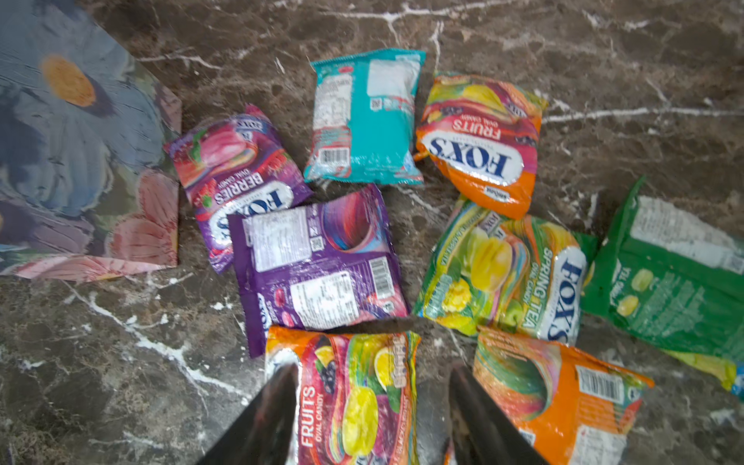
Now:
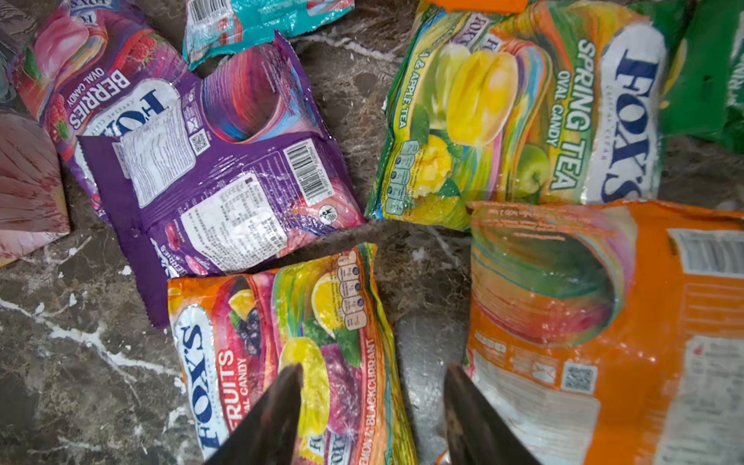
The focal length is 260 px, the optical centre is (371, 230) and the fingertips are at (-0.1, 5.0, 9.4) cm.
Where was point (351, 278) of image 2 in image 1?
[401, 353]
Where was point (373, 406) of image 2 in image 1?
[402, 440]
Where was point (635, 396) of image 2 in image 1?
[552, 454]
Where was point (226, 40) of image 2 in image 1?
[337, 174]
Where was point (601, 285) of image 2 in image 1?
[541, 389]
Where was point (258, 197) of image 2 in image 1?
[347, 287]
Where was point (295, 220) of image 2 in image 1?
[367, 305]
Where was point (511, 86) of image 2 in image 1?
[507, 264]
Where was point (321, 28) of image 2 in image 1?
[398, 184]
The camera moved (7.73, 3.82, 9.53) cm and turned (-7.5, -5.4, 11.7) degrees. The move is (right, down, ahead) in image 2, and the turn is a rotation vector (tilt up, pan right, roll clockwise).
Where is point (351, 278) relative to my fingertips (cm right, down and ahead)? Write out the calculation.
Same point in image 1: (401, 353)
Lens distortion: small
Without the rotation = (401, 353) rotated by (7.5, 5.4, -11.7) degrees = (444, 305)
Shift in x = 444 - 351 = 93 px
Pixels from centre = 444 - 371 = 73 px
Depth = (focal length × move right - pixels from centre × move ahead) / shift = (260 × 7.73 - 73 × 9.53) / 93 = (2009.8 - 695.69) / 93 = 1314.11 / 93 = 14.1 cm
Right of the camera = (x - centre x) × depth / focal length = (351 - 371) × 14.1 / 260 = -1.1 cm
Down from the camera = (y - centre y) × depth / focal length = (278 - 230) × 14.1 / 260 = 2.6 cm
From the fingertips = (right, down, depth) - fingertips = (-1.1, 2.6, 14.1) - (-0.1, 5.0, 9.4) = (-1.0, -2.4, 4.7) cm
Would the fingertips close on that exact spot? no
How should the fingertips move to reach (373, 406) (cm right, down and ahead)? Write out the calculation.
Same point in image 1: (402, 440)
Lens distortion: small
Without the rotation = (402, 440) rotated by (7.5, 5.4, -11.7) degrees = (459, 381)
Shift in x = 459 - 373 = 86 px
Pixels from centre = 459 - 371 = 88 px
Depth = (focal length × move right - pixels from centre × move ahead) / shift = (260 × 7.73 - 88 × 9.53) / 86 = (2009.8 - 838.64) / 86 = 1171.16 / 86 = 13.6 cm
Right of the camera ≈ 0.1 cm
Down from the camera ≈ 8.6 cm
From the fingertips = (right, down, depth) - fingertips = (0.1, 8.6, 13.6) - (-0.1, 5.0, 9.4) = (0.2, 3.6, 4.2) cm
Would the fingertips close on that exact spot? no
